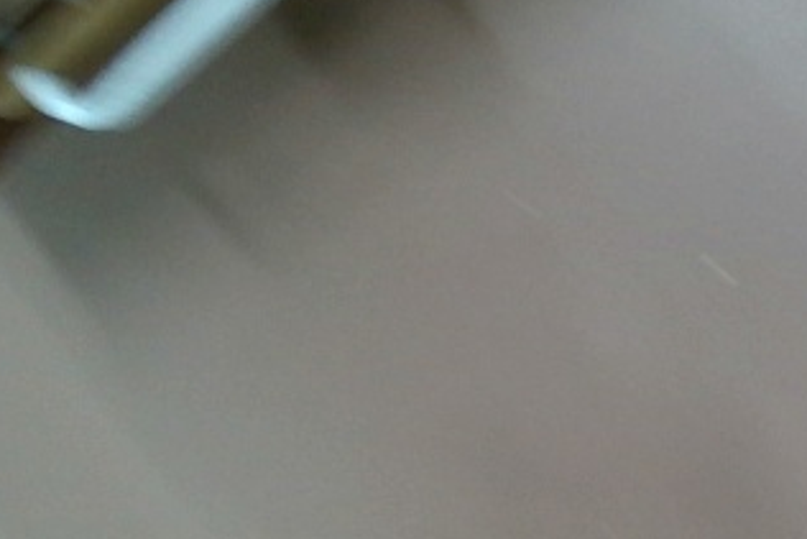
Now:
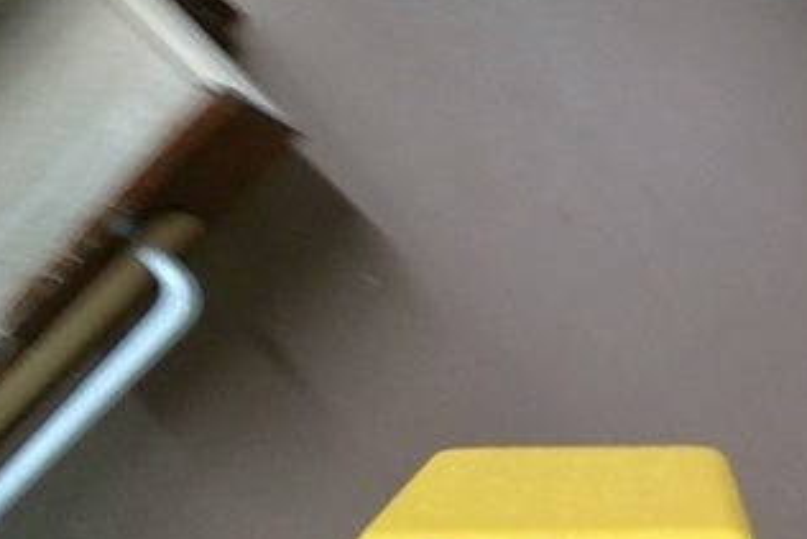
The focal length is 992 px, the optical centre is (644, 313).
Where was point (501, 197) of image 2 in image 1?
out of view
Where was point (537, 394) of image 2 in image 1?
[752, 72]
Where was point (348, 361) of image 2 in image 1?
[531, 8]
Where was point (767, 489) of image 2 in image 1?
out of view
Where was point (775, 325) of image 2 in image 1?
out of view
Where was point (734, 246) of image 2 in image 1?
out of view
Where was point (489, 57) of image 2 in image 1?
out of view
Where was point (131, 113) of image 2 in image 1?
out of view
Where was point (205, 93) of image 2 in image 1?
out of view
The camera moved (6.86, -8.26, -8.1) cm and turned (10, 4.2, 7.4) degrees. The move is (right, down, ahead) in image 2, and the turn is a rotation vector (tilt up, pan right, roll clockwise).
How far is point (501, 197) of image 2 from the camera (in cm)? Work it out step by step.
In image 1: out of view, so can't triangulate
Depth by eye ≈ 58.6 cm
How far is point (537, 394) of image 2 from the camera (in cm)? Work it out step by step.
In image 1: (752, 72)
Lens distortion: small
With the camera's turn undone = (752, 72) rotated by (-10, -4.2, -7.4) degrees = (657, 243)
Disparity in y = 243 - 394 = -151 px
Pixels from centre = 243 - 313 = -70 px
Depth = (focal length × move down - pixels from centre × move ahead) / disparity = (992 × (-8.26) - (-70) × (-8.1)) / (-151) = (-8193.92 - 567) / (-151) = -8760.92 / (-151) = 58.0 cm
